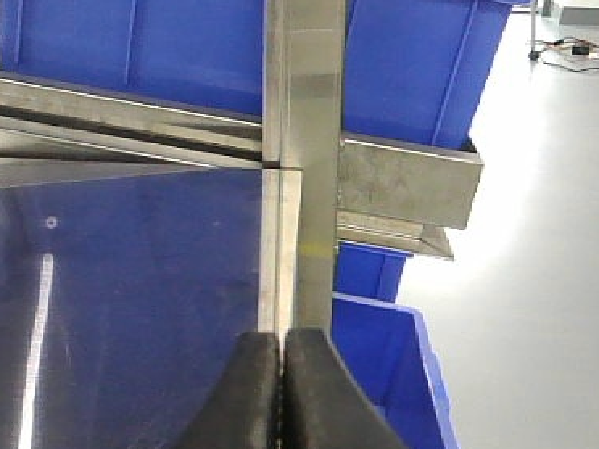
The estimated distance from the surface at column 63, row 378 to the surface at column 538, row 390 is 152 centimeters.
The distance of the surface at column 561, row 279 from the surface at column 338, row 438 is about 223 centimeters.
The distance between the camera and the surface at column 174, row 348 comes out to 42 centimeters.
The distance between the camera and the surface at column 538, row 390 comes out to 175 centimeters.
